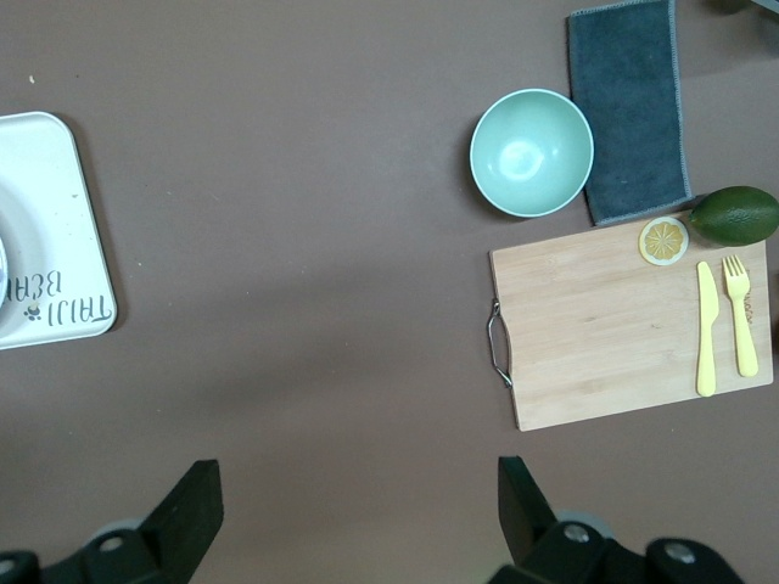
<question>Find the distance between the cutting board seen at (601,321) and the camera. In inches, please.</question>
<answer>22.7 inches</answer>
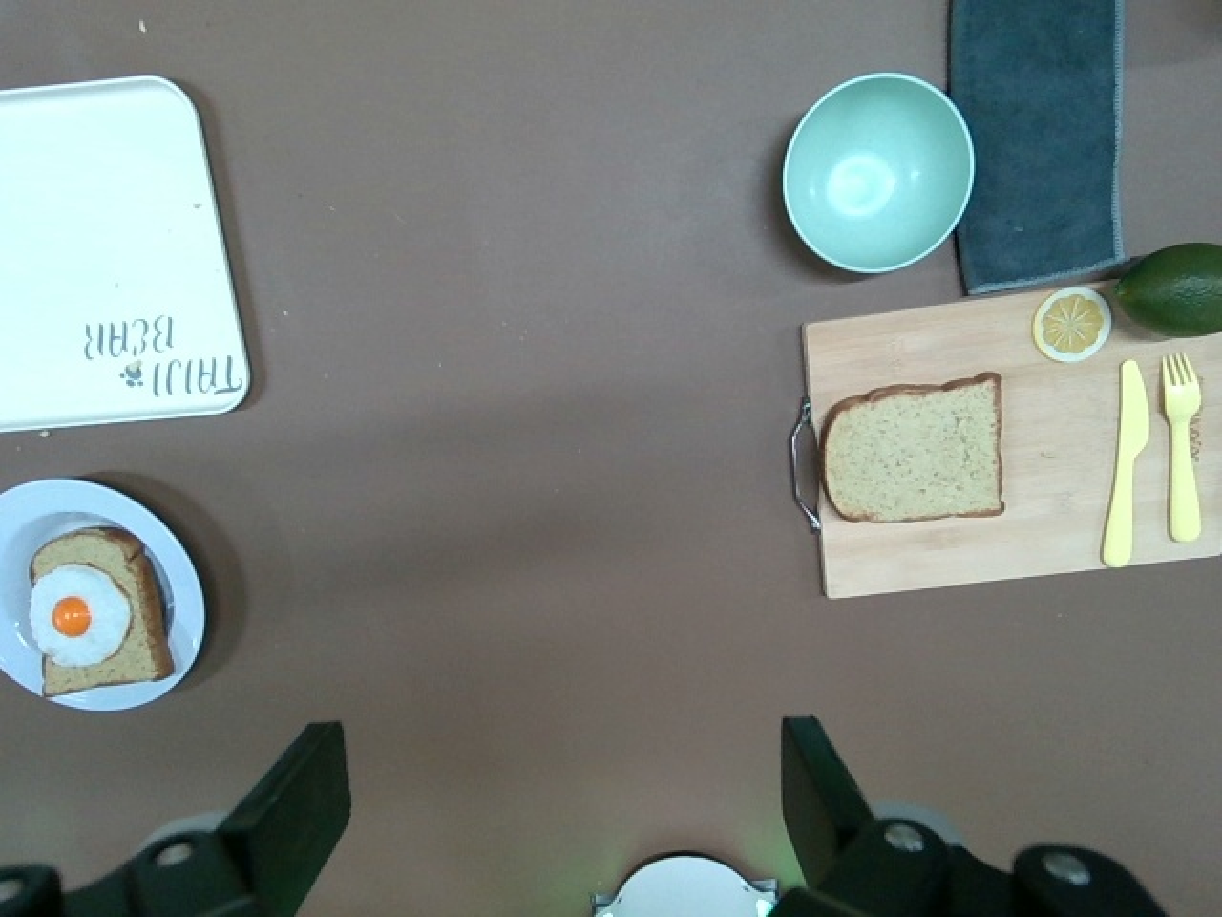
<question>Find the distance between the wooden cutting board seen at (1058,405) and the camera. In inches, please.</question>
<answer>23.2 inches</answer>
